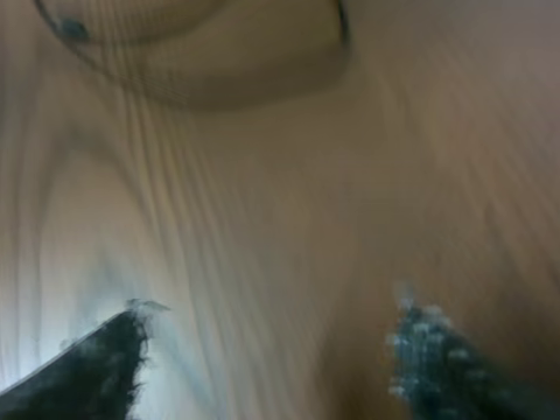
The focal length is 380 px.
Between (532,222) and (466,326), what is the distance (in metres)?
0.08

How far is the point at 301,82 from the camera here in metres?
0.28

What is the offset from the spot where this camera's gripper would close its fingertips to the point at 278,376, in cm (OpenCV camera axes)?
(0.4, 5.2, 10.1)

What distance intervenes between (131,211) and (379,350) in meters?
0.17

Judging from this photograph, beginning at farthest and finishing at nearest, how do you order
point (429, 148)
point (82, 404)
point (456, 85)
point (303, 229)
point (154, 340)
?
1. point (456, 85)
2. point (429, 148)
3. point (303, 229)
4. point (154, 340)
5. point (82, 404)

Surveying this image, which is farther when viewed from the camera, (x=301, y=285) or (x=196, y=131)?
(x=196, y=131)

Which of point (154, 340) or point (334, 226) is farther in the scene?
point (334, 226)

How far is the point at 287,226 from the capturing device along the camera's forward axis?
231 millimetres

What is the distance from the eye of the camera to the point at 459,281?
0.22 metres

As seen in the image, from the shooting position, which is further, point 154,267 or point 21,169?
point 21,169

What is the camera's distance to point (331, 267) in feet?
0.72

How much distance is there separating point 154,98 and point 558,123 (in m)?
0.28

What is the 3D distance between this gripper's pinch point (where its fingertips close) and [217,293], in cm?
12.3

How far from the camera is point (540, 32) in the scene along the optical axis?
30.4 centimetres

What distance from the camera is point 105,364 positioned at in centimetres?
8.1

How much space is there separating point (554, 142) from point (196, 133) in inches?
9.48

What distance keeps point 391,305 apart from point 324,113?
0.14 metres

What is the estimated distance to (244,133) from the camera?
260 millimetres

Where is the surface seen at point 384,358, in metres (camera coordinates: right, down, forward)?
(0.054, 0.078, 0.200)

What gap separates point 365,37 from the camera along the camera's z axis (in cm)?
30.0

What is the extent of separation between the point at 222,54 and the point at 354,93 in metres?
0.11

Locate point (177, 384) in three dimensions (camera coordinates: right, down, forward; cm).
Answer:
(-5.3, 9.0, 19.3)

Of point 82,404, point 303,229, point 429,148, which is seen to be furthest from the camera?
point 429,148

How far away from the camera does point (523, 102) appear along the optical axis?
273 mm

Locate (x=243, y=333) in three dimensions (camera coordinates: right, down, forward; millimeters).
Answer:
(-20, 67, 205)

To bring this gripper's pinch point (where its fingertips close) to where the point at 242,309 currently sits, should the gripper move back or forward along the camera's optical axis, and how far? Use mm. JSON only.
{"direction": "forward", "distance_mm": 115}

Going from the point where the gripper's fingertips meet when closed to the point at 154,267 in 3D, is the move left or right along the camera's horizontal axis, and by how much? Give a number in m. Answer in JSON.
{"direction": "left", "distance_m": 0.069}
